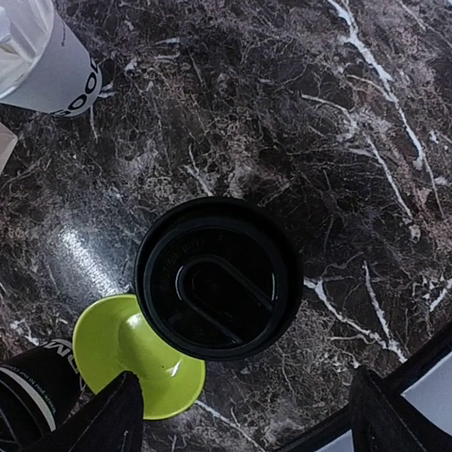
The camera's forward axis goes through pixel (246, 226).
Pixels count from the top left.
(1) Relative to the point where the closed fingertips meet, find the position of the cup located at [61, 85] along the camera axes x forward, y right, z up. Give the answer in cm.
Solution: (10.6, -14.0, 15.9)
